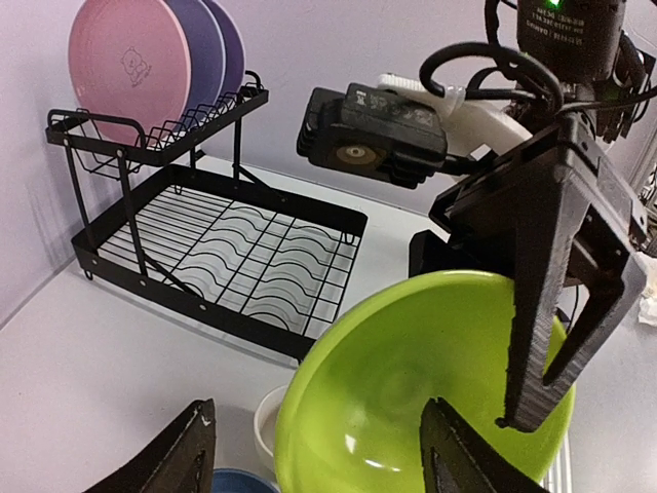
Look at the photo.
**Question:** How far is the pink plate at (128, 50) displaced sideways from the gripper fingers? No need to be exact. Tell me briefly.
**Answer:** Approximately 22 cm left.

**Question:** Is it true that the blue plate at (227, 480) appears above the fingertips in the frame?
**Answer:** No.

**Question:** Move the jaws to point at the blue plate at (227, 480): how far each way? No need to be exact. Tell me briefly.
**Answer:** Jog 9 cm left and 24 cm down.

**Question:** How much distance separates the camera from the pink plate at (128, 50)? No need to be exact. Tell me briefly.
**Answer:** 32 cm from the camera.

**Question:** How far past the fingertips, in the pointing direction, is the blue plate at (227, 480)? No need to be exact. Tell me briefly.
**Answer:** About 9 cm.

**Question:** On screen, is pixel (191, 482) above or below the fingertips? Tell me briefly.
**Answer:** In the picture, pixel (191, 482) is below the fingertips.

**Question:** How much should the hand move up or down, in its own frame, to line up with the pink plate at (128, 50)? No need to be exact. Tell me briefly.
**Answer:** 15 cm up in the tool frame.

